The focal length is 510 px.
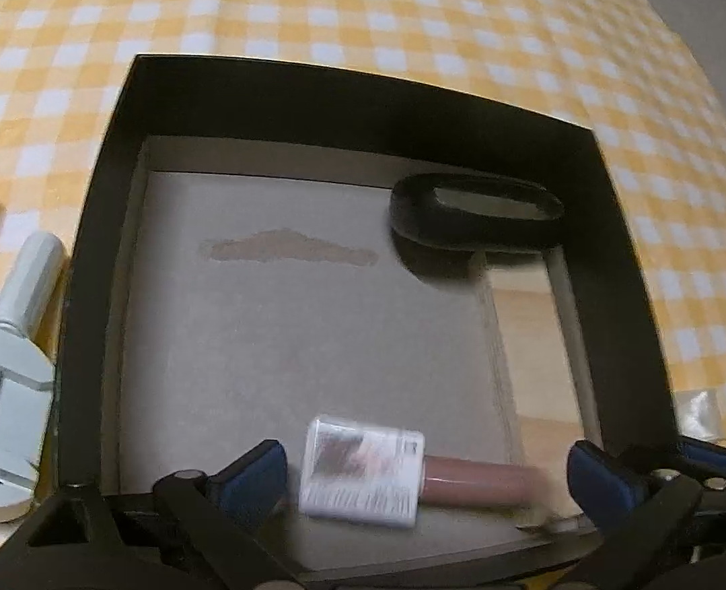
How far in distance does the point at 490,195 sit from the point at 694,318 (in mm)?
170

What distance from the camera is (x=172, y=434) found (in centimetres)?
15.6

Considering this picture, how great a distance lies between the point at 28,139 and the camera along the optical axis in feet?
0.630

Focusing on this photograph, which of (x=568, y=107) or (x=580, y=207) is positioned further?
(x=568, y=107)

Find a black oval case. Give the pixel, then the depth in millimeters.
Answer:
[474, 211], 192 millimeters

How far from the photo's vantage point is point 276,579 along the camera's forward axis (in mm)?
62

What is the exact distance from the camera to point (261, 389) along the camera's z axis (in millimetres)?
169

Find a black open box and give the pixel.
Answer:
(624, 244)

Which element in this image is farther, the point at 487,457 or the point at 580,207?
the point at 580,207

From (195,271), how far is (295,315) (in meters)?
0.041

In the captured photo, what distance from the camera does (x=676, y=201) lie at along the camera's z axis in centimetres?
29.8

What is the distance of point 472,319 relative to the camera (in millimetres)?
198

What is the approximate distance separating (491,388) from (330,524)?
80 mm

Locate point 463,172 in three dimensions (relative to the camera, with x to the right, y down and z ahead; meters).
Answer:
(0.044, -0.055, 0.218)

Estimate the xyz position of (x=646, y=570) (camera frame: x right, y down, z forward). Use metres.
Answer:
(0.039, 0.039, 0.055)

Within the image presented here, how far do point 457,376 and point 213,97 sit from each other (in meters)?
0.141

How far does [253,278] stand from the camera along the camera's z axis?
0.184 m

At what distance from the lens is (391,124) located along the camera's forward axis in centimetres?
19.5

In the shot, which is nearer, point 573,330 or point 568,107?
point 573,330
